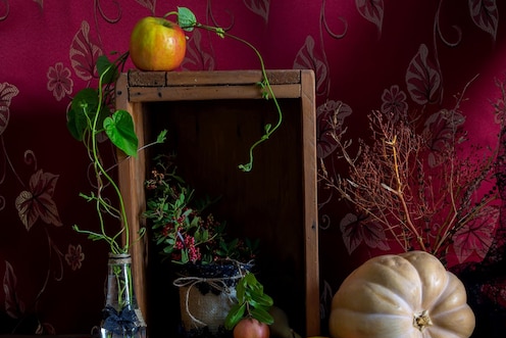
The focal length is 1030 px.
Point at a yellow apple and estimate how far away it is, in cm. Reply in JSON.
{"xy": [157, 44], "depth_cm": 132.3}
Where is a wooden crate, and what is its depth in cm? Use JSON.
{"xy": [245, 196], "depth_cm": 155.5}
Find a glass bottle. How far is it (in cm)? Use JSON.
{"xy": [122, 334], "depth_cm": 130.9}
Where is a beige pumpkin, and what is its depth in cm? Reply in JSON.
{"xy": [403, 317], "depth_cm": 132.2}
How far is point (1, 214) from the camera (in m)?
1.609
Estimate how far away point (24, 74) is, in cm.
158.1
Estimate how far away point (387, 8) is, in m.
1.560
